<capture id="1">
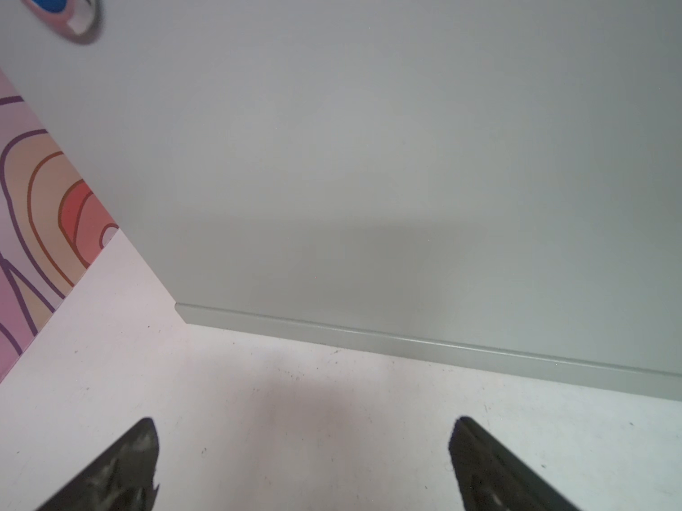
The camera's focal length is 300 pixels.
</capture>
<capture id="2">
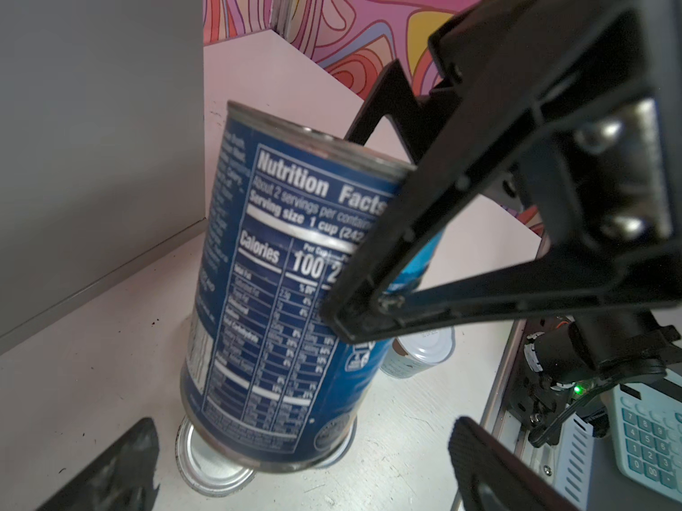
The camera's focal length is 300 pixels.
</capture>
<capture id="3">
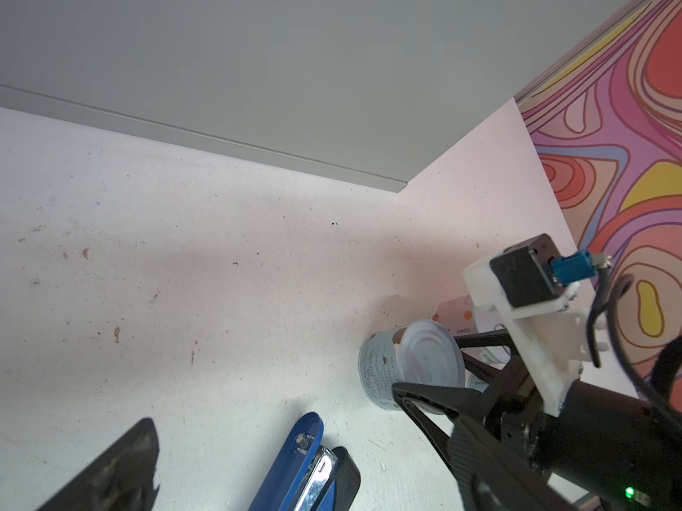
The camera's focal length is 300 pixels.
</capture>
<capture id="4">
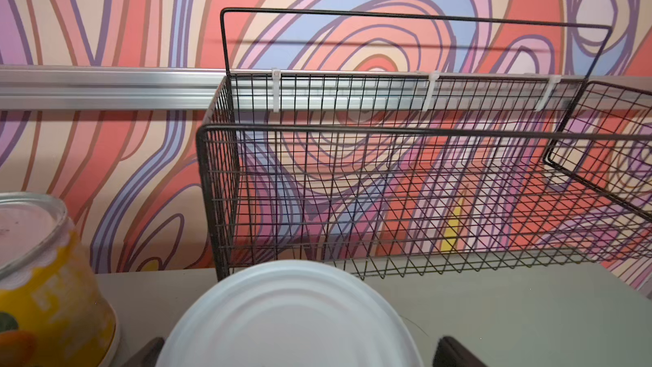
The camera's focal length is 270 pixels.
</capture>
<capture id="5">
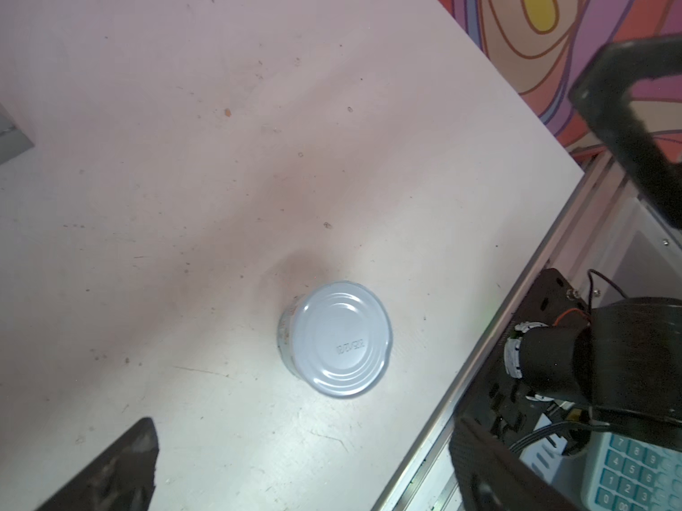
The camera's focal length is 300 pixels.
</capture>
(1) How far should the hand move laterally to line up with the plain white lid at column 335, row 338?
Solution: 23 millimetres right
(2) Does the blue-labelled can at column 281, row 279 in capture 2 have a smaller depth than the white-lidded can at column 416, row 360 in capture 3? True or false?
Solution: True
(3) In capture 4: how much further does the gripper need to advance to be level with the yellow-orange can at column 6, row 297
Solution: 6 millimetres
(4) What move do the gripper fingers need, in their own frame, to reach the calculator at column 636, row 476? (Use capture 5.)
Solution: 323 millimetres right, then 216 millimetres down, then 110 millimetres forward
